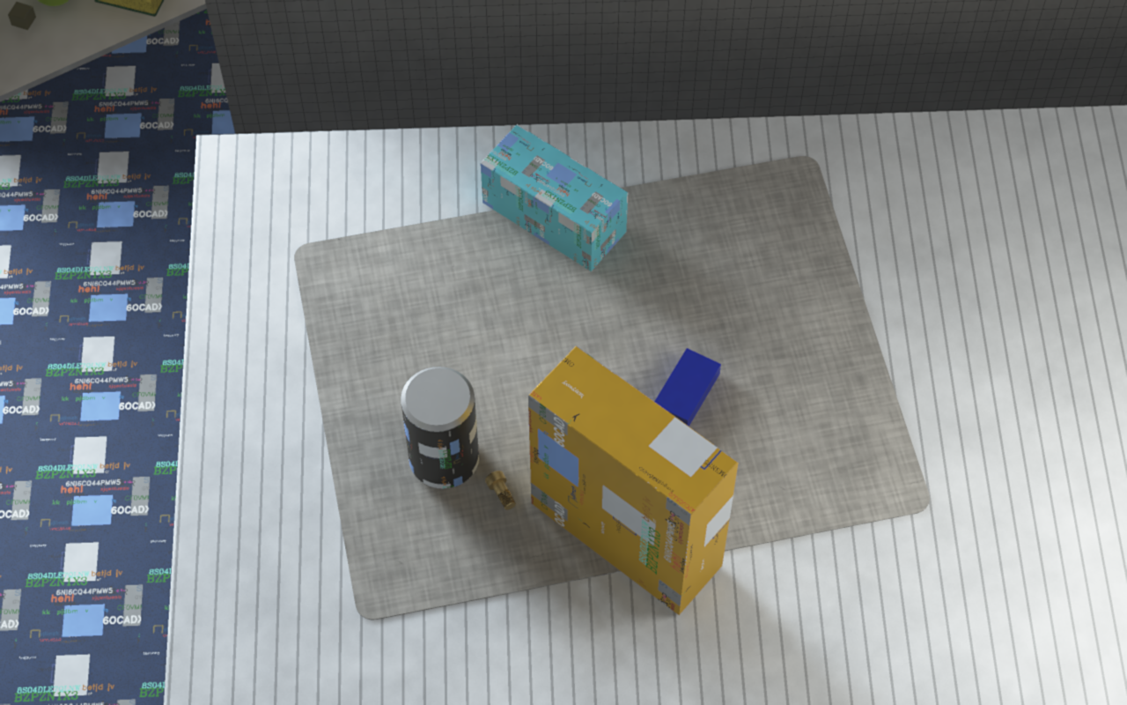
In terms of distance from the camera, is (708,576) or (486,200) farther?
(486,200)

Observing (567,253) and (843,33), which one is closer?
(567,253)

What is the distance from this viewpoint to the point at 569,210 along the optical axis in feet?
6.735

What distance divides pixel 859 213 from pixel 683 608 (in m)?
0.474

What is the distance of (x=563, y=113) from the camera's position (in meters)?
2.558

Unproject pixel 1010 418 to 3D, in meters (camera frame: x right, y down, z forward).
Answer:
(0.427, 0.063, 2.020)

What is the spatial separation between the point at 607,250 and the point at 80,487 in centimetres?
118.3

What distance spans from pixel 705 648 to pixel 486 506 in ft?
0.801

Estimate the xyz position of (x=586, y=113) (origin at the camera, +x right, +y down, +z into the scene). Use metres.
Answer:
(0.028, -0.289, 2.560)

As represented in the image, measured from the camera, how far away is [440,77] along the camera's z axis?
8.160ft

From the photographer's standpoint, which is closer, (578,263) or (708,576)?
(708,576)

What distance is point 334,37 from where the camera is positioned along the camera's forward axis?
241.6 cm

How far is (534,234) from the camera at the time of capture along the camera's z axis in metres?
2.120

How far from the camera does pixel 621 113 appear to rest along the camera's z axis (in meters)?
2.562

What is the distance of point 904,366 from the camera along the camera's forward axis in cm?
204.9

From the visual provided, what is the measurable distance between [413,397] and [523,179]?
0.962 ft

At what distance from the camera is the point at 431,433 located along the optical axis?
74.06 inches

